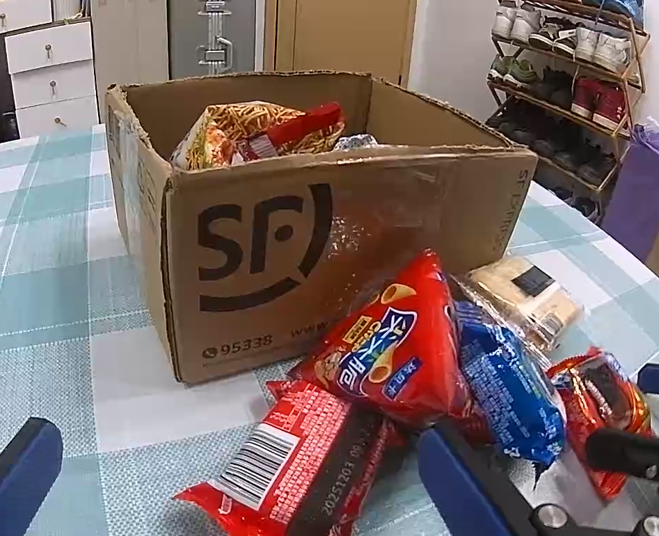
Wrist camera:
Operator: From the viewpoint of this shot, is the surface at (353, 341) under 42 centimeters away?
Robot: yes
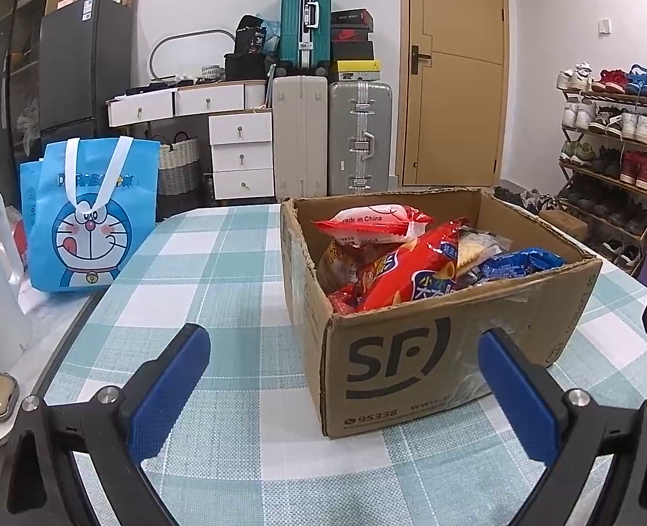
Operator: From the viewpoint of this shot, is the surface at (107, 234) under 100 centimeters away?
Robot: yes
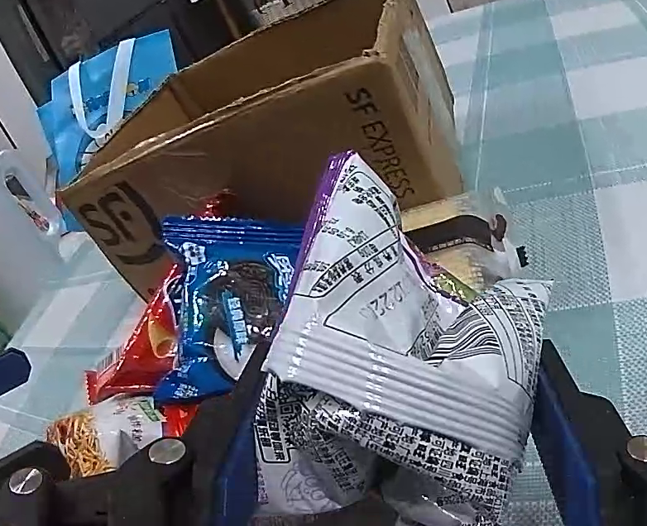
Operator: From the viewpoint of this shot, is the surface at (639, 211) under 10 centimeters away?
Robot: no
